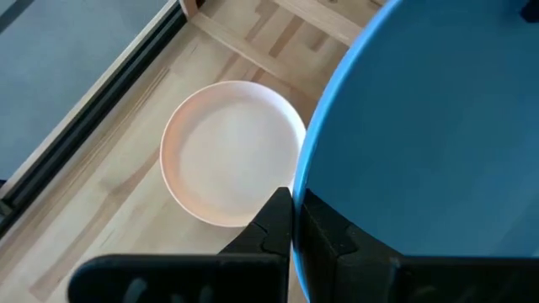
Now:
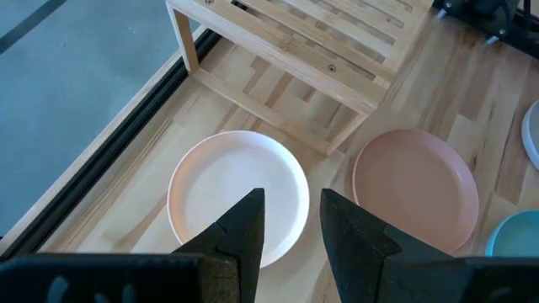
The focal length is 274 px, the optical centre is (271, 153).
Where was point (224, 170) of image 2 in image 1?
[221, 123]
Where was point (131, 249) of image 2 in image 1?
[126, 198]
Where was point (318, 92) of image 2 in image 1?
[329, 40]
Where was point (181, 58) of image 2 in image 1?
[177, 2]
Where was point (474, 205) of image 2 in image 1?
hidden
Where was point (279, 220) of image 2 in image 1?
[276, 177]
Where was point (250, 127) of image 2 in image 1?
[251, 78]
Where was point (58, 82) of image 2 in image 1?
[78, 38]
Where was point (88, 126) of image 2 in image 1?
hidden
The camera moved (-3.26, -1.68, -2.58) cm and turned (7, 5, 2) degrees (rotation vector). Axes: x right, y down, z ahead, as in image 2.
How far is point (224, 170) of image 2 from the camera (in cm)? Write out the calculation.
Same point in image 1: (221, 123)
Lens distortion: small
Without the rotation = (221, 123) rotated by (-7, -5, -2) degrees = (196, 159)
Parallax in x = 196 - 224 = -28 px
Pixels from centre = 196 - 271 = -75 px
Depth = (focal length * move right - pixels from centre * move ahead) / parallax = (274 * (-3.26) - (-75) * (-2.58)) / (-28) = (-893.24 - 193.5) / (-28) = -1086.74 / (-28) = 38.8 cm
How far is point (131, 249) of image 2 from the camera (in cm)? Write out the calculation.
Same point in image 1: (126, 198)
Lens distortion: small
Without the rotation = (126, 198) rotated by (-7, -5, -2) degrees = (91, 243)
Parallax in x = 91 - 131 = -40 px
Pixels from centre = 91 - 271 = -180 px
Depth = (focal length * move right - pixels from centre * move ahead) / parallax = (274 * (-3.26) - (-180) * (-2.58)) / (-40) = (-893.24 - 464.4) / (-40) = -1357.64 / (-40) = 33.9 cm
